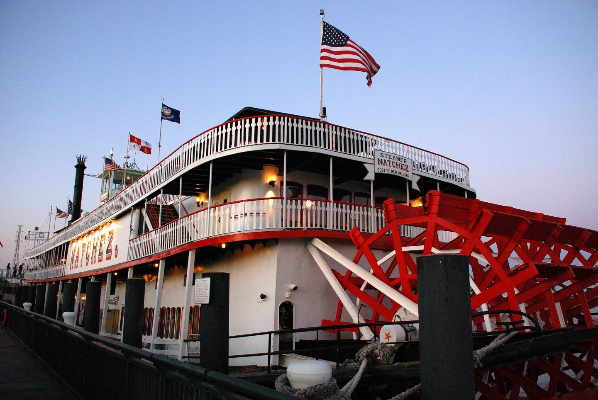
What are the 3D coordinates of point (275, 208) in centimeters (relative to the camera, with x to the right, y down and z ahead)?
(-44, 17, 932)

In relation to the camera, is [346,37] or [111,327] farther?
[111,327]

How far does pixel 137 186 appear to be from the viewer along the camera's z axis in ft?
48.1

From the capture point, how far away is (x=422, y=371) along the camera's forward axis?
2.56m

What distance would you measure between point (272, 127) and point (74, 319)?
18.0ft

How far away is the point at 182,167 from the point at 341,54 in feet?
15.2

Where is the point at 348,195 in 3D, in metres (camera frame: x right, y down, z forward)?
(1.22, -0.11, 12.01)

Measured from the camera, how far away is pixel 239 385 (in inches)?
94.6

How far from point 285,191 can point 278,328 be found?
2564 mm

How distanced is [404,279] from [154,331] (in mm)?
5828

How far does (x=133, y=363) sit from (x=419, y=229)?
901cm

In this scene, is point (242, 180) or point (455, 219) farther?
point (242, 180)

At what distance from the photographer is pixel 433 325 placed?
2.55 metres

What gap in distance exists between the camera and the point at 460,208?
28.1ft

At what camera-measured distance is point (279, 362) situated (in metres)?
8.84

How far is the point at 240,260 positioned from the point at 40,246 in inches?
1020

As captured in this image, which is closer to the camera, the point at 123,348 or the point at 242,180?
the point at 123,348

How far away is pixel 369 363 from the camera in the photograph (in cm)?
526

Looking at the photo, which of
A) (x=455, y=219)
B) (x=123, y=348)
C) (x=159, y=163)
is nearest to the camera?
(x=123, y=348)

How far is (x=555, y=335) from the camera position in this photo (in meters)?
6.27

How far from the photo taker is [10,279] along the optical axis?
63207 millimetres

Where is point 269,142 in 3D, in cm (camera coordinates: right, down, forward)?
(-58, -114, 963)

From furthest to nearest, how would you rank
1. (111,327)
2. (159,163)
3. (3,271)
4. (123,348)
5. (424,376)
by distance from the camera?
1. (3,271)
2. (111,327)
3. (159,163)
4. (123,348)
5. (424,376)
